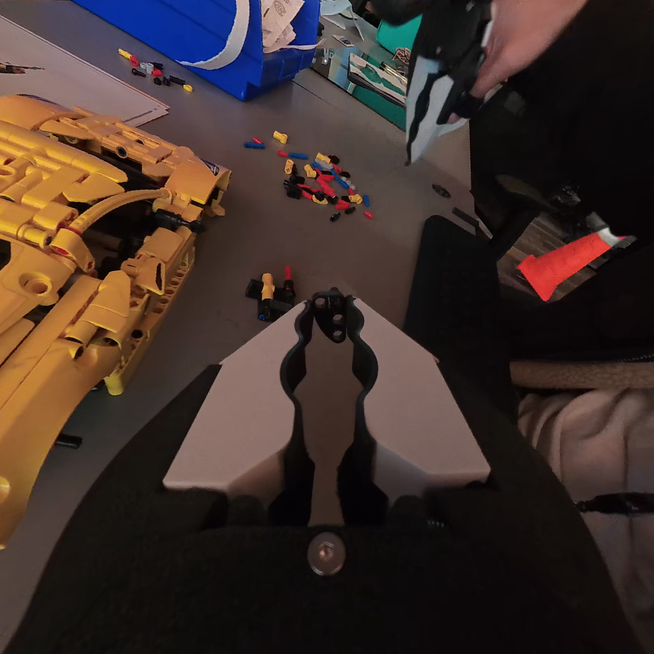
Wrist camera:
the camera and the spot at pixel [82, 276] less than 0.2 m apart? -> Yep
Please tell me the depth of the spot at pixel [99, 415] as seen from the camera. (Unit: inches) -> 6.0
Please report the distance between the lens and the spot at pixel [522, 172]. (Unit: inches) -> 33.7
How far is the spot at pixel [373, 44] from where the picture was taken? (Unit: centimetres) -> 106.8
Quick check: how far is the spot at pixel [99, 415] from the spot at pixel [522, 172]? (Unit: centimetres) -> 105.5
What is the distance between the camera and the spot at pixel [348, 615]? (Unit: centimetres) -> 4.3
